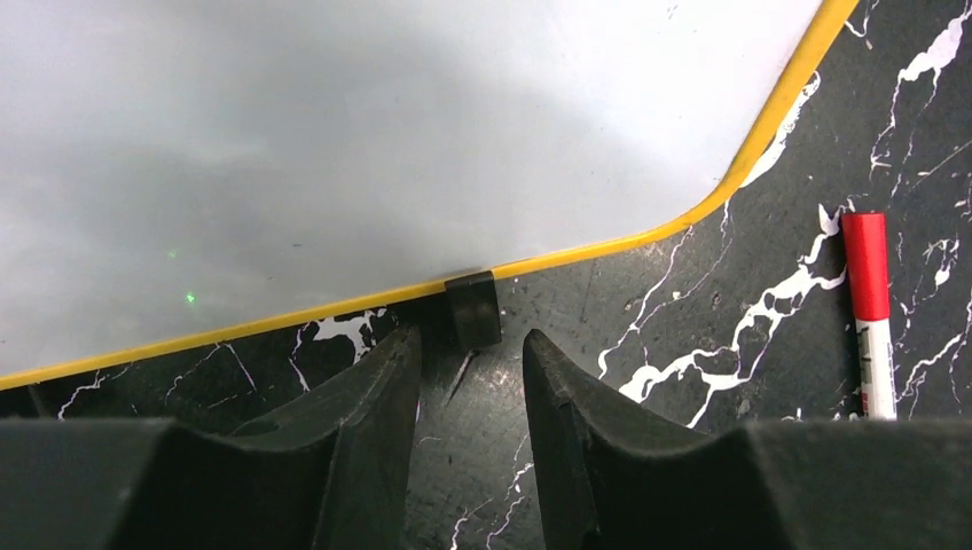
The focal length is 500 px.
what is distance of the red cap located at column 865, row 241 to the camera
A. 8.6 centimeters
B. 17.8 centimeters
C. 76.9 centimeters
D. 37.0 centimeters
B
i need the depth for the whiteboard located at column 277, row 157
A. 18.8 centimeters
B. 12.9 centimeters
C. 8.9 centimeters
C
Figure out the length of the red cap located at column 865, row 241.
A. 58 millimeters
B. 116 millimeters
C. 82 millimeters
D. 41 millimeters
D
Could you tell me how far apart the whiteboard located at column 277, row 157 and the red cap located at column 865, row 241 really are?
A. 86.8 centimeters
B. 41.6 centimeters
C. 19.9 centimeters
C
